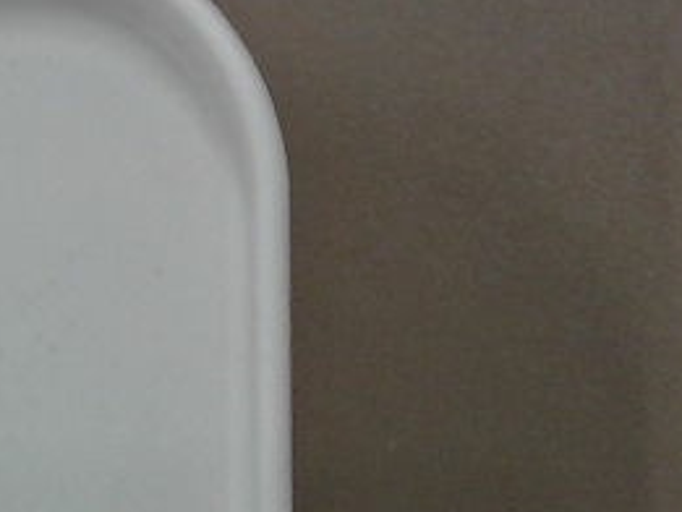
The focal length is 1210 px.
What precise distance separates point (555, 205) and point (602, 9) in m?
0.027

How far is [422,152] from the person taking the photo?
0.170 m

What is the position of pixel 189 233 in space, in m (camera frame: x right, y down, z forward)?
(-0.021, -0.003, 0.167)

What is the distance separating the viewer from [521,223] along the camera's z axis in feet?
0.555

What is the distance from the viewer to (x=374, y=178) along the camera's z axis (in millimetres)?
172

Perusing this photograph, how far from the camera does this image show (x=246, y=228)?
16.4cm

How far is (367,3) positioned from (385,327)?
0.150 feet

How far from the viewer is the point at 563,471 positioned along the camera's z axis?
0.173 m

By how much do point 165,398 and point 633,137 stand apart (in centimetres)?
7.2

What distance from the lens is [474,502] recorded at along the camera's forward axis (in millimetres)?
176

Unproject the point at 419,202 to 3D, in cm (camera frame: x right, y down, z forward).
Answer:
(1.1, -0.8, 17.1)

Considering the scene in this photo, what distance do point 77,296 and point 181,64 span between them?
3.6 centimetres

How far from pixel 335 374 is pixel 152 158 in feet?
0.134

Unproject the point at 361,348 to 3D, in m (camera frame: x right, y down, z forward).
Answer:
(0.003, 0.013, 0.175)

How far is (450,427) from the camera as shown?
17.5cm

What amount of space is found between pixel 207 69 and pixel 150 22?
0.036 ft

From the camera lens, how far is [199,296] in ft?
0.547

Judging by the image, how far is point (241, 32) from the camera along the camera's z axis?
0.172m
